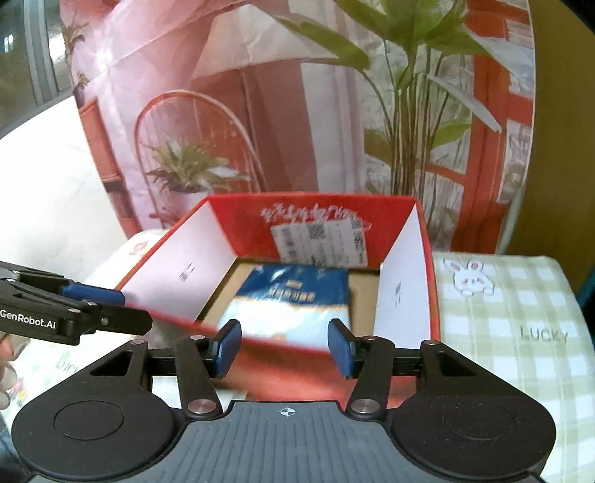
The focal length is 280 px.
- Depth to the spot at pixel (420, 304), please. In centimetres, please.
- 20.8 cm
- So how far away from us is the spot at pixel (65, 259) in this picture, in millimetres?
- 927 mm
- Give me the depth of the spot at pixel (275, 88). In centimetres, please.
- 42.1 cm
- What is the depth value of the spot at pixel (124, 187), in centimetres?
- 80.2 cm
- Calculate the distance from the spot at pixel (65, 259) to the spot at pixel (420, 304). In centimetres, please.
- 129.2 cm
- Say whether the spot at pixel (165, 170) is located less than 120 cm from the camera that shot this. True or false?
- true
